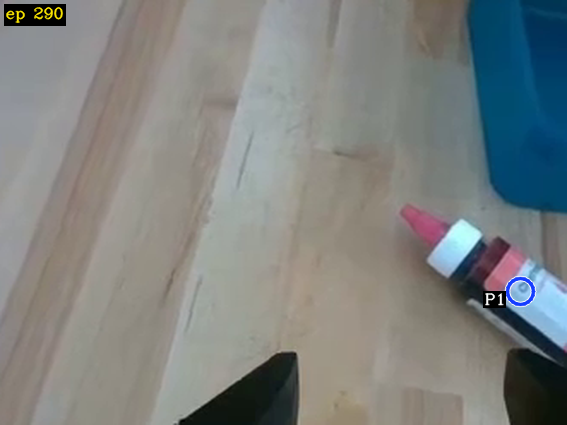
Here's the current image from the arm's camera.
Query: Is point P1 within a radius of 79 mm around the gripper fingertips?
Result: No
